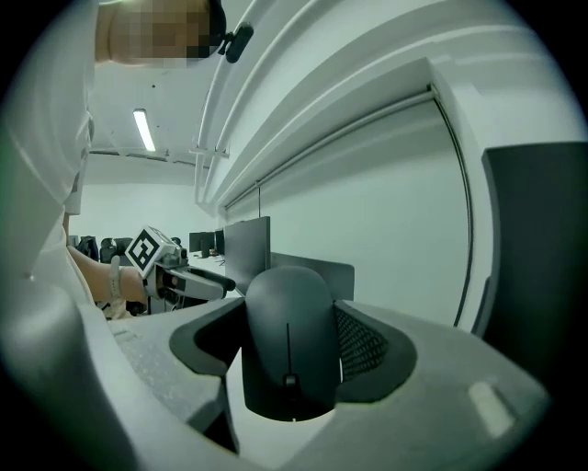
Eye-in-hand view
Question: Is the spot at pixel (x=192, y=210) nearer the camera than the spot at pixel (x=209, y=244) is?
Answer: no

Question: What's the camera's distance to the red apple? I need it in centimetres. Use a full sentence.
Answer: No red apple in view, so I can't say.

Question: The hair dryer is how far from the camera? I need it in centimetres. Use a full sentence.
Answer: The camera can't see the hair dryer from here.

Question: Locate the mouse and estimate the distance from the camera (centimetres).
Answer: (x=288, y=307), 8.0 centimeters

